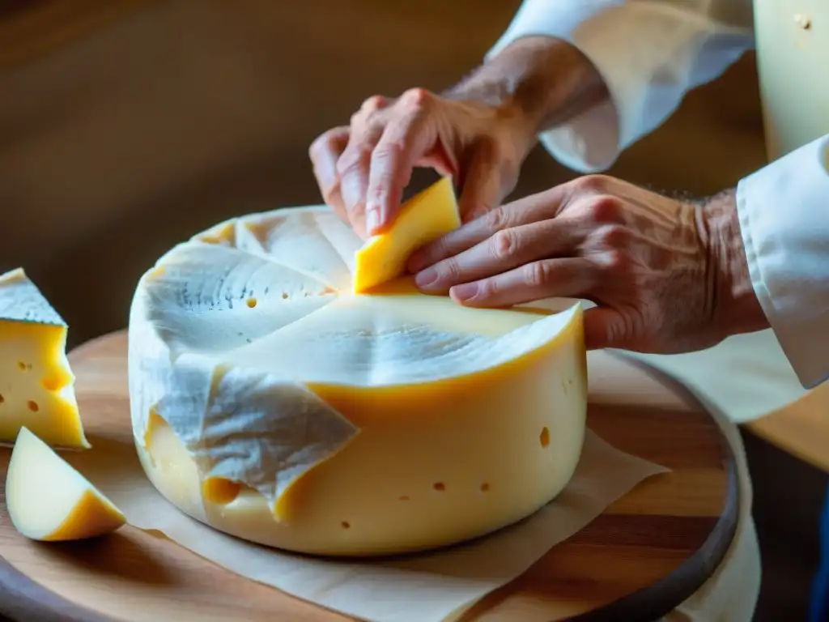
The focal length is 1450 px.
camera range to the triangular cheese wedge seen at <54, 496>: 774 millimeters.
